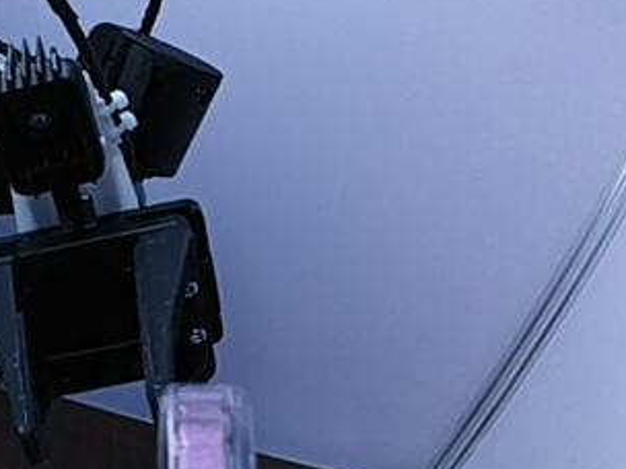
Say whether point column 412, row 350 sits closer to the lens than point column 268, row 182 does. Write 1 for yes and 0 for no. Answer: 0
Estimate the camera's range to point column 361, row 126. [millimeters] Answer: 752
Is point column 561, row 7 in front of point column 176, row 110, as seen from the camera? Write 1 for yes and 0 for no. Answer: 0
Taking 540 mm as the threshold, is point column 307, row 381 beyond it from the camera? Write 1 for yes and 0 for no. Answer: 1
